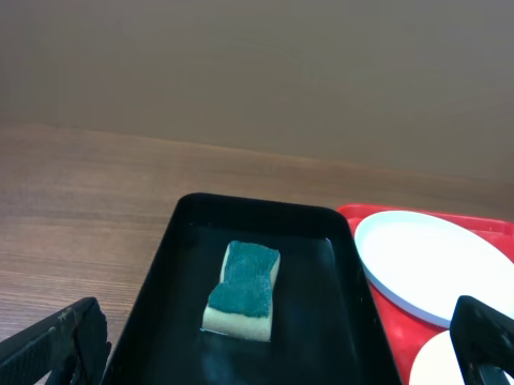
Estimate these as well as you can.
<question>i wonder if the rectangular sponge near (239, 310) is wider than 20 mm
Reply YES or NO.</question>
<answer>YES</answer>
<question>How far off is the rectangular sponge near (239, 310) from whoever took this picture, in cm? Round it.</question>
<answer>27 cm from the camera.</answer>
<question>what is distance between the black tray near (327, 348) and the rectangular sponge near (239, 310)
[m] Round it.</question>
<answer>I'd say 0.08 m.</answer>
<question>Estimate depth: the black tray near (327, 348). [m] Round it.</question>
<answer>Roughly 0.29 m.</answer>
